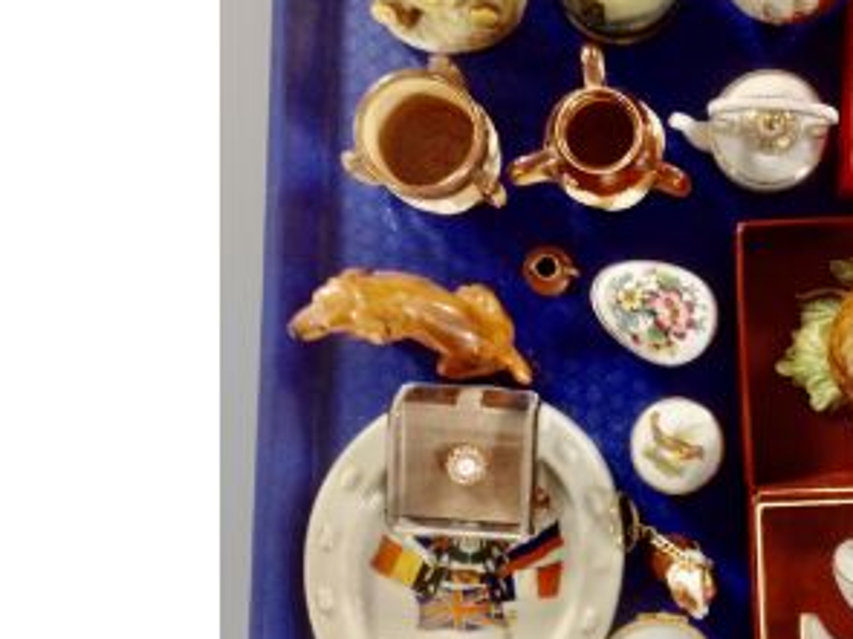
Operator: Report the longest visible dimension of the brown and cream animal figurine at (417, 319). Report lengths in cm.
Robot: 8.4
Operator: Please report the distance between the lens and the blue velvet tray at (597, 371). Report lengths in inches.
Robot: 29.4
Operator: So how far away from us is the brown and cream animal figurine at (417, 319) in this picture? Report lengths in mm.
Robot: 680
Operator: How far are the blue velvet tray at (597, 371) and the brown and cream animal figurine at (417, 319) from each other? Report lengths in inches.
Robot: 3.8
